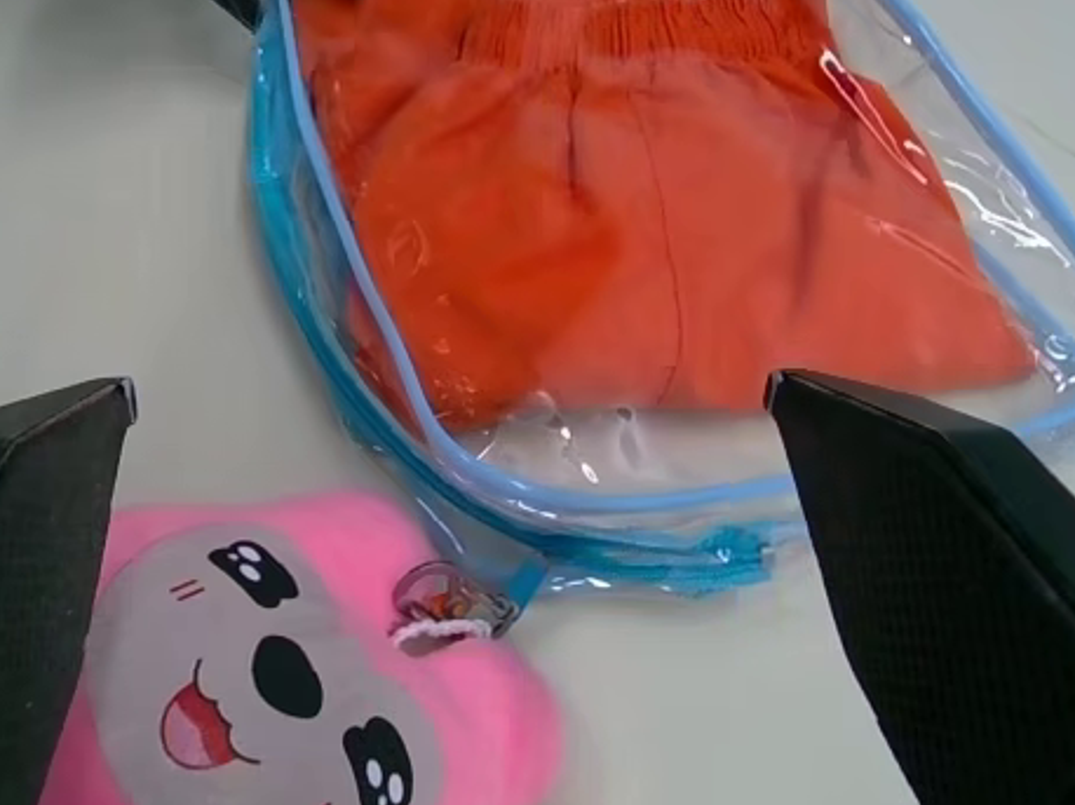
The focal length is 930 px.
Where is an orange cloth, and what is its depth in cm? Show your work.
Position in the image: (625, 186)
Edge pixels: (353, 218), (915, 132)
Span in the image = sqrt((915 - 353)**2 + (218 - 132)**2) = 569 px
Physical span ~ 16.6 cm
Depth = focal length * physical span / span in the image = 930 * 16.6 / 569 = 27.1 cm
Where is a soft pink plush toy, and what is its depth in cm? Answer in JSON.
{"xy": [259, 749], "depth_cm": 13.4}
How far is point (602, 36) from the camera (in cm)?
29.6
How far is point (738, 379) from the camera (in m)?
0.226
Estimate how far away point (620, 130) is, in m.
0.265
